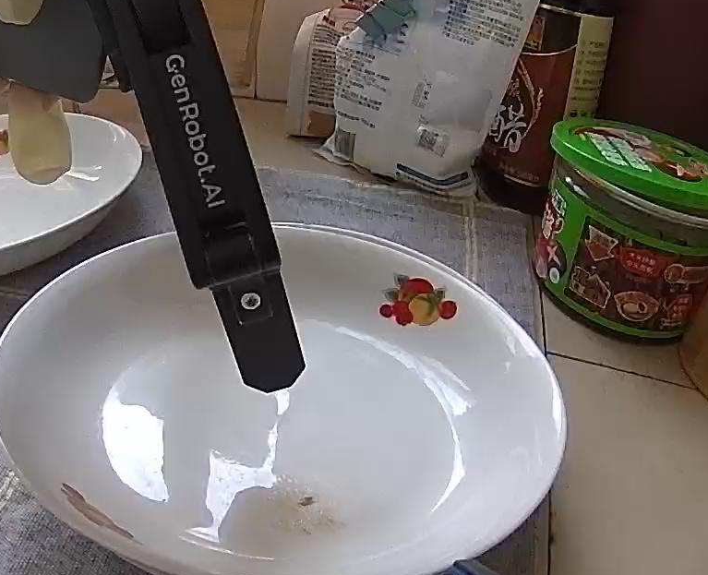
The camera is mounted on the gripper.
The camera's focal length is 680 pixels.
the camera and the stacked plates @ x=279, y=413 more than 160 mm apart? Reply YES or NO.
YES
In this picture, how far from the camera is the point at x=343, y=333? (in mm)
243 mm
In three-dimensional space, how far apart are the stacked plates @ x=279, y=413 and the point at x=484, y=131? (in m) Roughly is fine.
0.23 m
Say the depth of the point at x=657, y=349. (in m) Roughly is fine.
0.32 m
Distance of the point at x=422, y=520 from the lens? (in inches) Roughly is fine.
7 in
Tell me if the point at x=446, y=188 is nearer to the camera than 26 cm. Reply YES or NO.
NO
